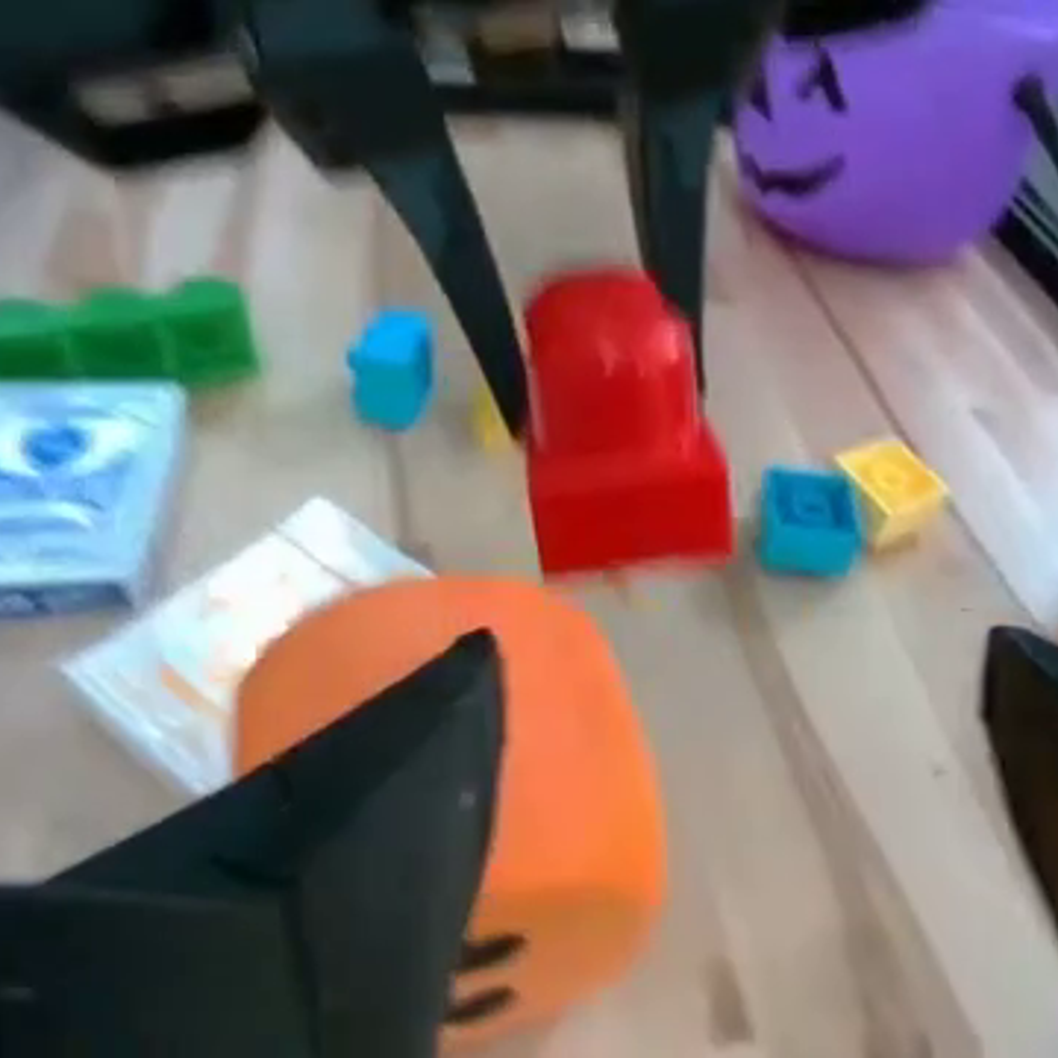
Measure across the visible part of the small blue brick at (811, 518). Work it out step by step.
Physical span ≈ 3.9 cm
Endpoints: (811, 471), (811, 574)
Span in pixels = 574 - 471 = 103 px
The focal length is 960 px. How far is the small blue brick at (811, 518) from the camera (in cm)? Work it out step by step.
Depth = focal length · physical span / span in pixels = 960 · 3.9 / 103 = 36.3 cm
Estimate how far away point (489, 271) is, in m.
0.179
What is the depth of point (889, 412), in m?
0.423
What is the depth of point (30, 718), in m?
0.263
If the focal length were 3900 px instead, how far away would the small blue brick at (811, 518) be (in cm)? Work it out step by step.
Depth = focal length · physical span / span in pixels = 3900 · 3.9 / 103 = 147.7 cm
